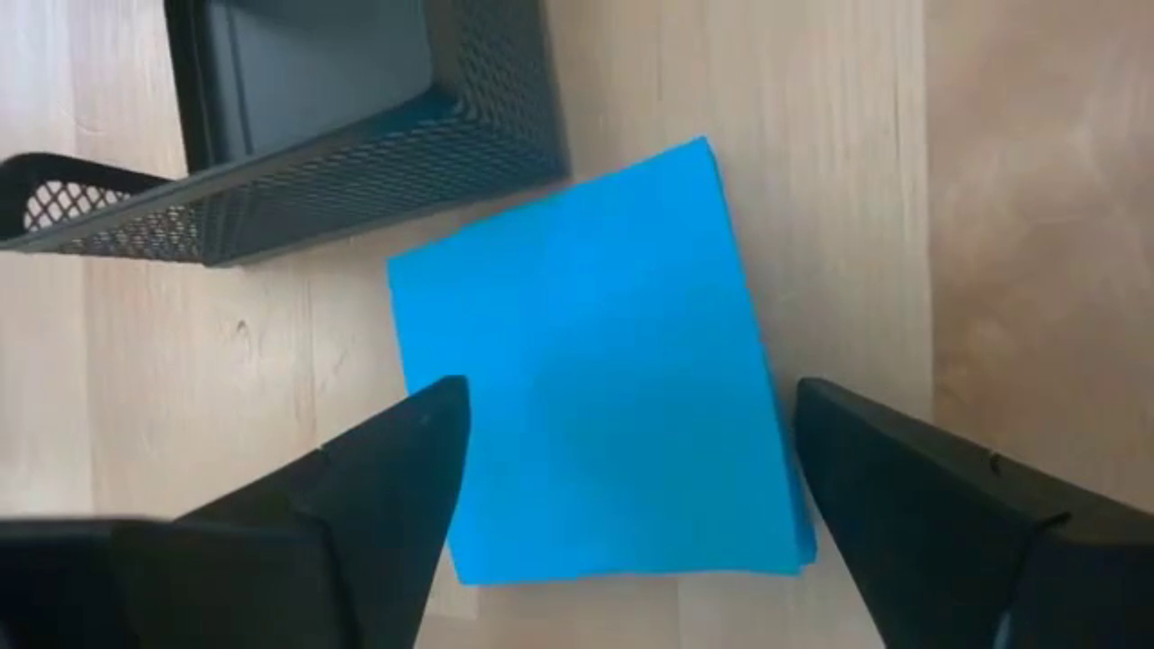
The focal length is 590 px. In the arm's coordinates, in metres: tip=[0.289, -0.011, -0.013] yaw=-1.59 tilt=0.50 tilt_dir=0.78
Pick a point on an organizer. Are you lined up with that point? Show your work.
Organizer: pixel (370, 118)
Spot straight below the gripper: (632, 426)
Error right in the image ≈ -0.022 m
Error up in the image ≈ 0.047 m
Image right, in the arm's axes = (cos(yaw), sin(yaw)) = (cos(-1.59), sin(-1.59)) = (-0.019, -1.000)
Image up, in the arm's axes = (-sin(yaw), cos(yaw)) = (1.000, -0.019)
Move = error right * image right + error up * image up = -0.022 * (-0.019, -1.000) + 0.047 * (1.000, -0.019) = (0.047, 0.021) m
Target = tip + move = (0.289, -0.011) + (0.047, 0.021) = (0.336, 0.010) m
Distance to move = sqrt(0.047^2 + 0.021^2) = 0.051 m
Lined up (within 0.02 m)? 0.051 >= 0.02, so no
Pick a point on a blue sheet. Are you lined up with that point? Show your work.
Blue sheet: pixel (574, 303)
Spot straight below the gripper: (632, 426)
Error right in the image ≈ -0.009 m
Error up in the image ≈ 0.023 m
Image right, in the arm's axes = (cos(yaw), sin(yaw)) = (cos(-1.59), sin(-1.59)) = (-0.019, -1.000)
Image up, in the arm's axes = (-sin(yaw), cos(yaw)) = (1.000, -0.019)
Move = error right * image right + error up * image up = -0.009 * (-0.019, -1.000) + 0.023 * (1.000, -0.019) = (0.023, 0.009) m
Target = tip + move = (0.289, -0.011) + (0.023, 0.009) = (0.312, -0.002) m
Distance to move = sqrt(0.023^2 + 0.009^2) = 0.025 m
Lined up (within 0.02 m)? 0.025 >= 0.02, so no
